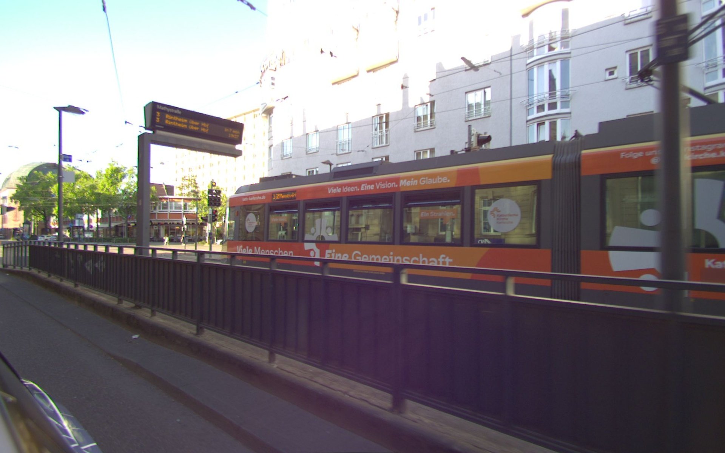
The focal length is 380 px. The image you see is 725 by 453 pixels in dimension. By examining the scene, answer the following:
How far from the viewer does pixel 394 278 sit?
906cm

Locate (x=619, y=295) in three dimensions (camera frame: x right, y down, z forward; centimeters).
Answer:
(430, 113, 618)

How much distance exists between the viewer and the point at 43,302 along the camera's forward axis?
7.76 m

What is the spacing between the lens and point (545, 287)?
6.91 metres

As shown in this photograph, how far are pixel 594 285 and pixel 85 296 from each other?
9.10 m

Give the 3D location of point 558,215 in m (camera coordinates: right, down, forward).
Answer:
(3.70, -0.18, 6.91)

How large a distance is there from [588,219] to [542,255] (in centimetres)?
96

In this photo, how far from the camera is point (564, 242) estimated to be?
22.4 feet

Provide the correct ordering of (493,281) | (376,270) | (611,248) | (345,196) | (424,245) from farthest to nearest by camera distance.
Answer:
(345,196) → (376,270) → (424,245) → (493,281) → (611,248)

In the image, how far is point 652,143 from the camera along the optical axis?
5977 millimetres

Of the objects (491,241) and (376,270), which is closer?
(491,241)

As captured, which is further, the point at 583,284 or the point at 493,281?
the point at 493,281

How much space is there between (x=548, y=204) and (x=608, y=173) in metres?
1.04

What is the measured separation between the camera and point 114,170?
7102 centimetres

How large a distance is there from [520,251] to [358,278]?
4104 millimetres

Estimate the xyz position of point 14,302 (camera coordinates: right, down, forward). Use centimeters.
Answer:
(-730, 160, 803)

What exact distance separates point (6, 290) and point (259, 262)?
21.3 ft

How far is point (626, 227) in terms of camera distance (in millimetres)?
6149

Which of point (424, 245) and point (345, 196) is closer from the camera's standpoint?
point (424, 245)

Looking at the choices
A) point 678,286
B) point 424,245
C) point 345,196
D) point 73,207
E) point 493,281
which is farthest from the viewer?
point 73,207

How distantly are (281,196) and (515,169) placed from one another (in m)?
7.35

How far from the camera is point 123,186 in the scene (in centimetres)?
6538

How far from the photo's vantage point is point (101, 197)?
70.1m
